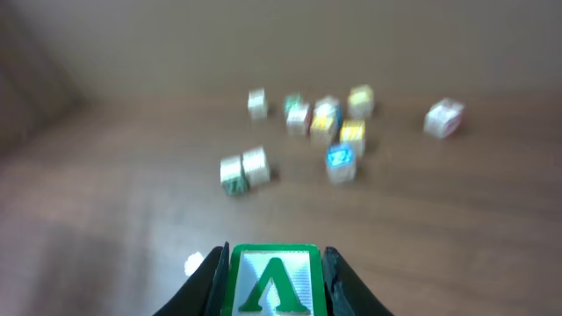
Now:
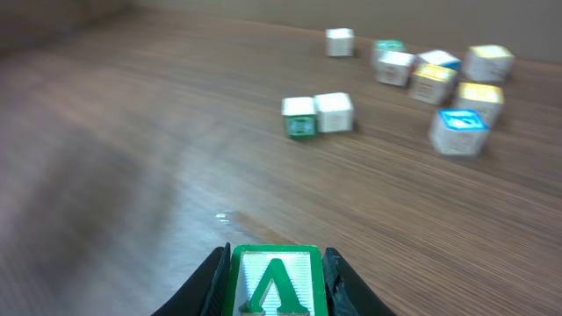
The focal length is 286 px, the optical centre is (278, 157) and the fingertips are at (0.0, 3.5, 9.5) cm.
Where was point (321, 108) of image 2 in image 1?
[247, 165]
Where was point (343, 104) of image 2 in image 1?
[262, 158]
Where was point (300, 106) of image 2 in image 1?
[233, 166]
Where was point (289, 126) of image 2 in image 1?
[225, 188]
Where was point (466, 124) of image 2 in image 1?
[340, 161]
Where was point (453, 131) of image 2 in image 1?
[332, 168]
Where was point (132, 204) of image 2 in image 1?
[117, 279]
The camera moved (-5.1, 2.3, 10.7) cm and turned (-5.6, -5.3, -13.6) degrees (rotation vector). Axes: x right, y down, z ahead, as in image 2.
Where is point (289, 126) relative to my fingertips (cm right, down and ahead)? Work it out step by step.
Same point in image 1: (225, 188)
Lens distortion: small
Without the rotation = (225, 188) rotated by (5.6, 5.3, 13.6) degrees = (250, 150)
Parallax in x = 250 - 289 = -39 px
Pixels from centre = 250 - 278 = -28 px
Depth = (focal length * move right - pixels from centre * move ahead) / parallax = (286 * (-5.1) - (-28) * 10.7) / (-39) = (-1458.6 - (-299.6)) / (-39) = -1159 / (-39) = 29.7 cm
Right of the camera = (x - centre x) * depth / focal length = (289 - 278) * 29.7 / 286 = 1.1 cm
Down from the camera = (y - centre y) * depth / focal length = (126 - 157) * 29.7 / 286 = -3.2 cm
Offset = (right, down, depth) - fingertips = (1.1, -3.2, 29.7) - (0.0, 3.5, 9.5) = (1.1, -6.7, 20.2) cm
Would closing now pinch that exact spot? no
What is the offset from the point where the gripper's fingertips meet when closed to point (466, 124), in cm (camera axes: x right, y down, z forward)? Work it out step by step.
Same point in image 1: (340, 161)
Lens distortion: small
Without the rotation = (340, 161) rotated by (5.6, 5.3, 13.6) degrees = (369, 151)
Parallax in x = 369 - 466 = -97 px
Pixels from centre = 369 - 278 = 91 px
Depth = (focal length * move right - pixels from centre * move ahead) / parallax = (286 * (-5.1) - 91 * 10.7) / (-97) = (-1458.6 - 973.7) / (-97) = -2432.3 / (-97) = 25.1 cm
Right of the camera: about 16.7 cm
Down from the camera: about -3.0 cm
Offset = (right, down, depth) - fingertips = (16.7, -3.0, 25.1) - (0.0, 3.5, 9.5) = (16.7, -6.5, 15.6) cm
Would closing now pinch that exact spot? no
